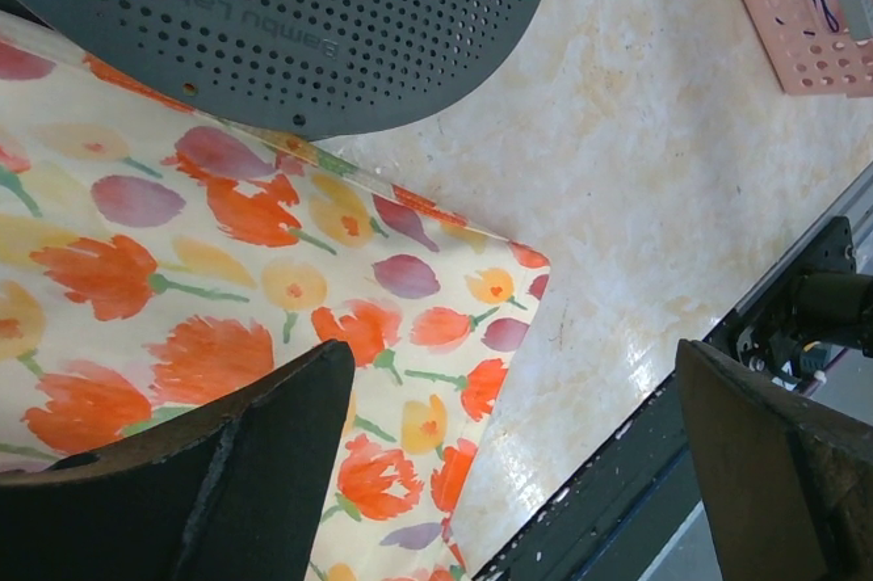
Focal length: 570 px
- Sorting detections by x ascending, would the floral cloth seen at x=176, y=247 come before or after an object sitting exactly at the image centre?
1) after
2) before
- 2
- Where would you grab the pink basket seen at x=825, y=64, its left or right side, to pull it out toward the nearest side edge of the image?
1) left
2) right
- 2
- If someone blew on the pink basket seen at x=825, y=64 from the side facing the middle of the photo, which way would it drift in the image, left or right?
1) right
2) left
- 1
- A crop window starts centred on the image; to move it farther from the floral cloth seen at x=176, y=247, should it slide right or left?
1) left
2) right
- 2
